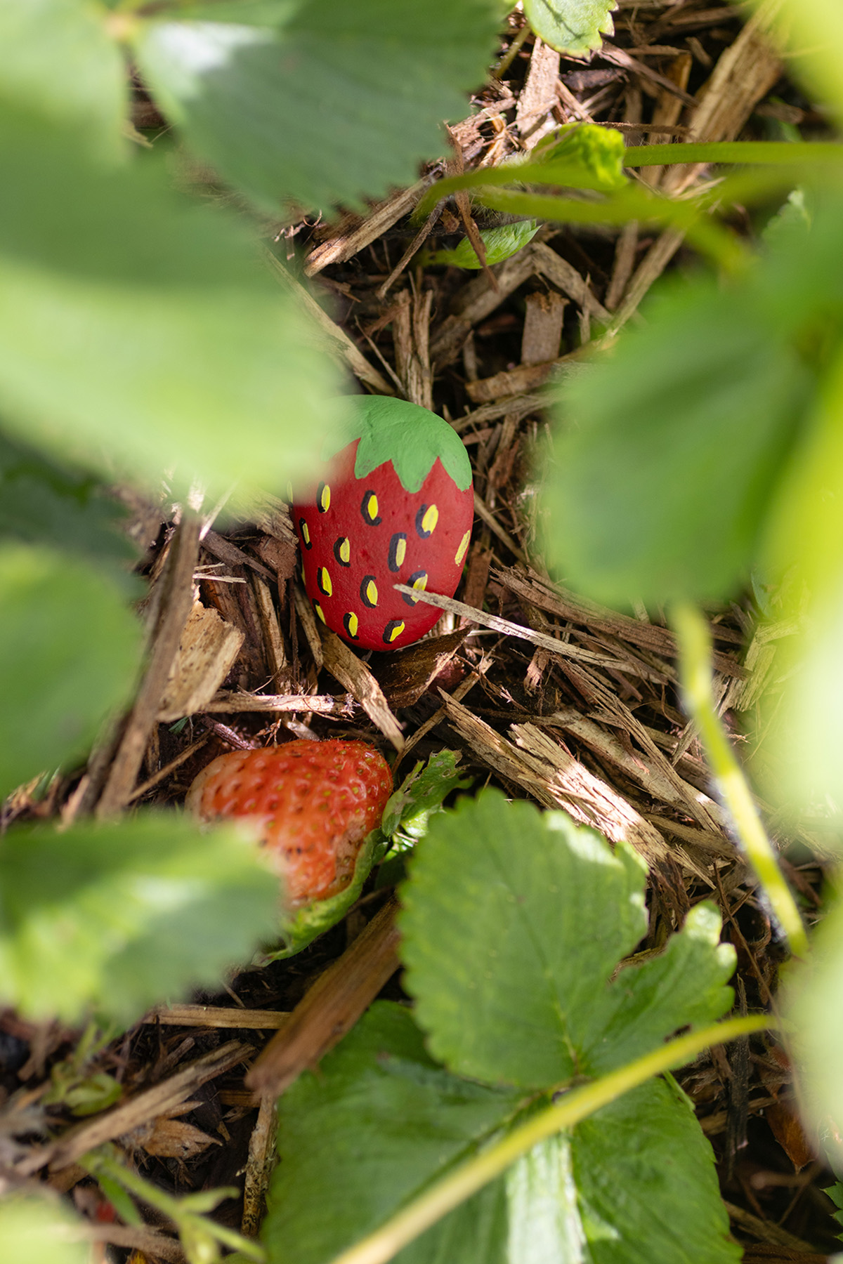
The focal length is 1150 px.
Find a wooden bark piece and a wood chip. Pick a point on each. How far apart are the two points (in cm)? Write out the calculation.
Wooden bark piece: pixel (330, 1006), depth ~ 20.3 cm
Wood chip: pixel (154, 665), depth ~ 19.5 cm
Gap in the image plane ~ 6.7 cm
Depth gap = 20.3 - 19.5 = 0.8 cm
Distance = sqrt(gap in the image plane**2 + depth gap**2) = sqrt(6.7**2 + 0.8**2) = 6.7 cm
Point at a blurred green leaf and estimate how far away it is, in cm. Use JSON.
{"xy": [673, 450], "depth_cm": 14.4}
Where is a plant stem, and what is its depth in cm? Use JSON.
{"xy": [732, 770], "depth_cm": 18.0}
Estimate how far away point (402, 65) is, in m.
0.176
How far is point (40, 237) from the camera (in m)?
0.132
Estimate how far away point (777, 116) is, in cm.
28.9
